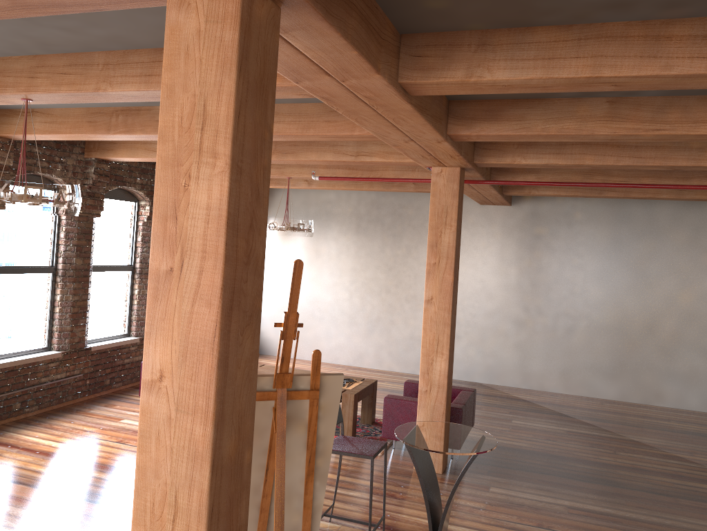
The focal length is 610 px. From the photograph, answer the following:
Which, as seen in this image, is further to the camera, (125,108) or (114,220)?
(114,220)

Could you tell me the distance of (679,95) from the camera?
419 cm

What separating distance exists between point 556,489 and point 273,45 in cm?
533

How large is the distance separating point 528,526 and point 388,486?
1.31m

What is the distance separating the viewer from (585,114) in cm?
440

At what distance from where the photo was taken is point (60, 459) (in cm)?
588

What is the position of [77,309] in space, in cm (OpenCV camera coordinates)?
(-352, 92, 780)

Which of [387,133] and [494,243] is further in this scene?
[494,243]

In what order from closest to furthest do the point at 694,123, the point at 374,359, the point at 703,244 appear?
the point at 694,123 → the point at 703,244 → the point at 374,359

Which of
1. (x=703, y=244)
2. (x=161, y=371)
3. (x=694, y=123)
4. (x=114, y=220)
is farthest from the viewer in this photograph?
(x=703, y=244)

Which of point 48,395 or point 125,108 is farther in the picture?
point 48,395

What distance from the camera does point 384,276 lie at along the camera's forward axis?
11.2 meters

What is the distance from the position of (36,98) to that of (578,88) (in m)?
3.62

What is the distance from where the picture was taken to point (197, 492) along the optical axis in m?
1.98

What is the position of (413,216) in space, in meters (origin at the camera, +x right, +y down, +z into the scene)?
(1.10, -0.38, 11.09)

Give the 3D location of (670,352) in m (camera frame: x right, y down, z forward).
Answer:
(5.01, 1.83, 9.66)

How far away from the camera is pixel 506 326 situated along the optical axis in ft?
34.4

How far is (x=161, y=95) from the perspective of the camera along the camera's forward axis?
2.08m

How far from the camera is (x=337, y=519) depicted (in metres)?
4.96

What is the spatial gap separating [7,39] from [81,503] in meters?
3.58

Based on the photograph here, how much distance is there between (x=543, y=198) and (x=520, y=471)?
17.4 feet

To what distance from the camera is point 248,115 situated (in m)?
2.08

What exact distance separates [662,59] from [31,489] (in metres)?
5.61
